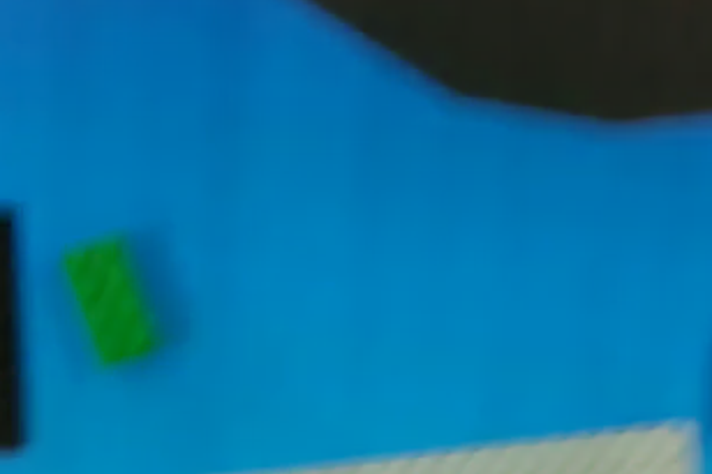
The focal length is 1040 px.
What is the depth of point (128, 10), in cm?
27.7
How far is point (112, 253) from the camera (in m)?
0.275
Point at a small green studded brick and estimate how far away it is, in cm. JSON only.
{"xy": [95, 264], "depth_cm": 27.5}
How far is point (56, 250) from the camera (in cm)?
28.3
